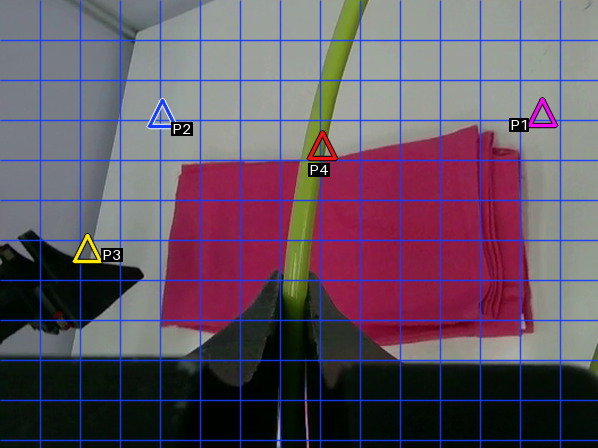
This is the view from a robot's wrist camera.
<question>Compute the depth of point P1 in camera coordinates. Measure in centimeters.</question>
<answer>Approximately 44.4 centimetres.</answer>
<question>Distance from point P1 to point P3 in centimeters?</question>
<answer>I get 81.3 centimetres.</answer>
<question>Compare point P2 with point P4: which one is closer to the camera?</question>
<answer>Point P4 is nearer the lens.</answer>
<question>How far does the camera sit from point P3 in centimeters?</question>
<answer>Its depth is about 88.1 centimetres.</answer>
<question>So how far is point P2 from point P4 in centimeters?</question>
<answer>I get 76.5 centimetres.</answer>
